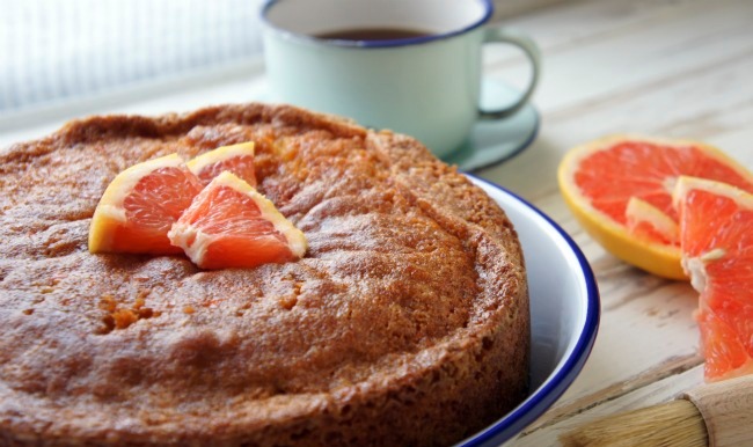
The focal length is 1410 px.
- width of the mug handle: 33 mm
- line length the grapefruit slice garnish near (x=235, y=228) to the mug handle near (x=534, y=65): 303 mm
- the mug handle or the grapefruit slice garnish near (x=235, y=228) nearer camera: The grapefruit slice garnish
